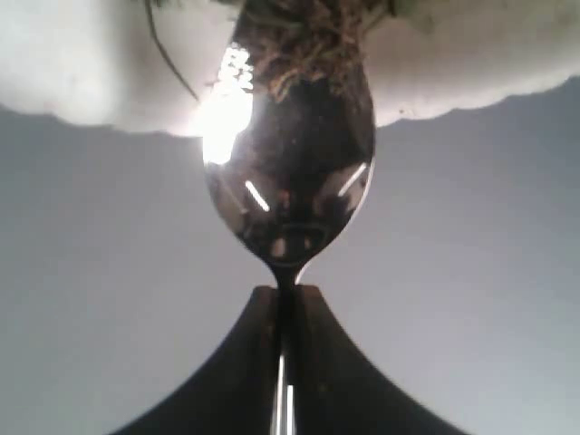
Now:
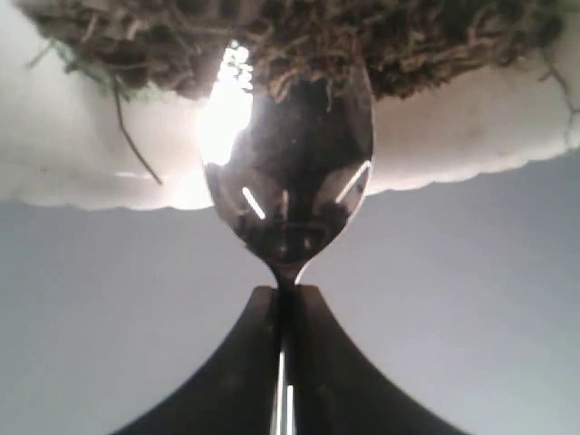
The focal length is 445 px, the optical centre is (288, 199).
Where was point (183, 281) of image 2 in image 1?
[201, 236]
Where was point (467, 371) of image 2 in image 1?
[489, 329]
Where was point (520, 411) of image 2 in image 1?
[543, 371]
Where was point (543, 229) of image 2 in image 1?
[576, 186]
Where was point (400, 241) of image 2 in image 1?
[423, 198]
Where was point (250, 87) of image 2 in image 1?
moved
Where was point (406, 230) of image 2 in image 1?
[430, 187]
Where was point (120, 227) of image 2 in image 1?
[137, 182]
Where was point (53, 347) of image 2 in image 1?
[75, 299]
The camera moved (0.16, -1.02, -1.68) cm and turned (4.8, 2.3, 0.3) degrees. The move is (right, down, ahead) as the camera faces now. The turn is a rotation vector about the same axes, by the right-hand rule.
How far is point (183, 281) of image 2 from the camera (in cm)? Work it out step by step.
In image 1: (201, 236)
Lens distortion: small
With the camera's turn undone = (201, 236) rotated by (-4.8, -2.3, -0.3) degrees = (182, 275)
Shift in y = 275 - 281 = -6 px, too small to triangulate
Estimated depth ≈ 57.3 cm
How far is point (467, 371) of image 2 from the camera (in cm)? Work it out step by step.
In image 1: (489, 329)
Lens distortion: small
With the camera's turn undone = (489, 329) rotated by (-4.8, -2.3, -0.3) degrees = (474, 367)
Shift in x = 474 - 467 = 7 px, too small to triangulate
Estimated depth ≈ 57.7 cm
